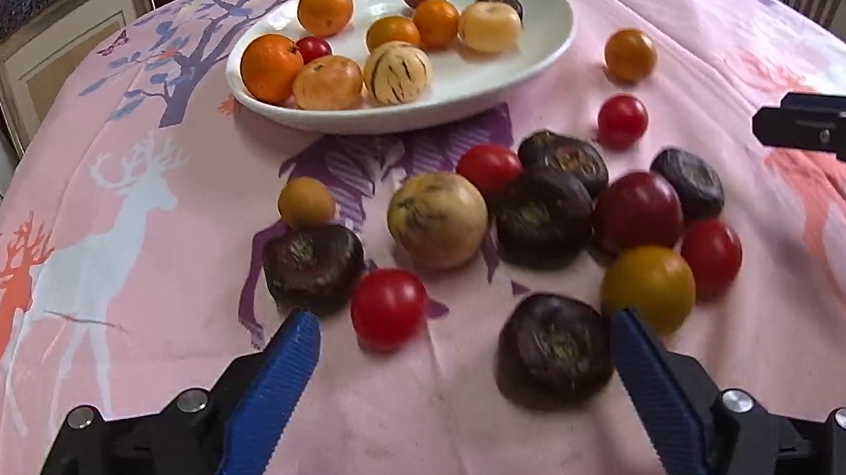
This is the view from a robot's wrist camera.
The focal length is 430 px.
The distance of the smooth white oval plate at <541, 20> from the glossy red tomato at <388, 306> is about 24.7 cm.
Side to side, the width of the glossy red tomato at <388, 306> is about 3.0 cm.
Seen from the camera, of the glossy red tomato at <388, 306> and the smooth white oval plate at <541, 20> the further one is the smooth white oval plate.
